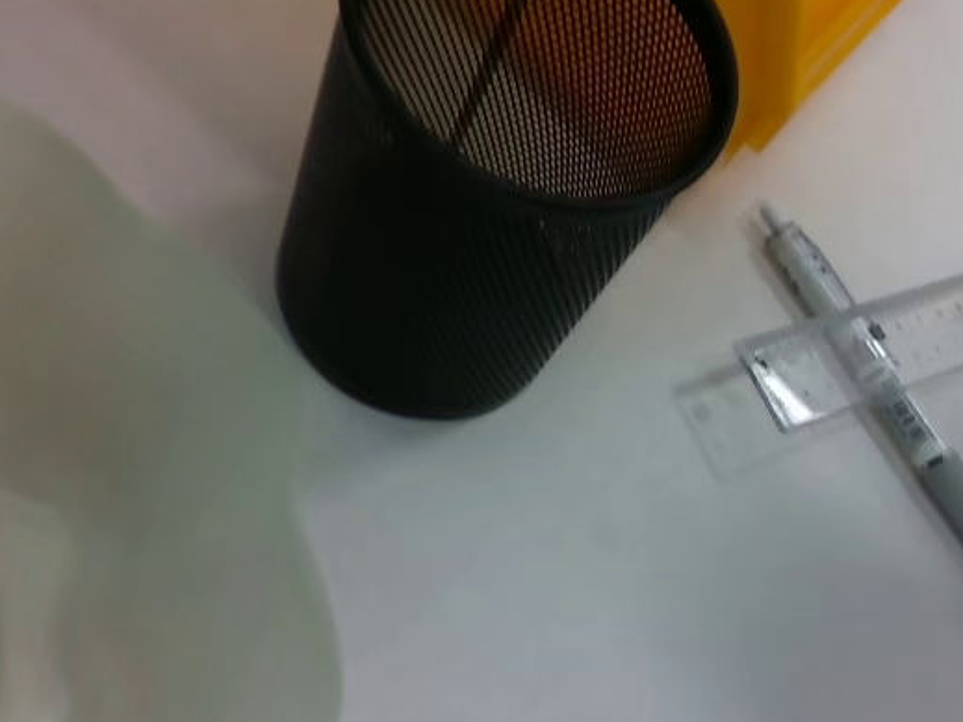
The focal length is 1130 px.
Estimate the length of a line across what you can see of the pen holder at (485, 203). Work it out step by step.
Physical size ≈ 7.9 cm
Edge pixels: (309, 137), (661, 213)
Size in pixels = sqrt((661 - 309)^2 + (213 - 137)^2) = 360 px
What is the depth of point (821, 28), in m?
0.32
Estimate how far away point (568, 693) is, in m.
0.28
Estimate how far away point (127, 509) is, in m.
0.25
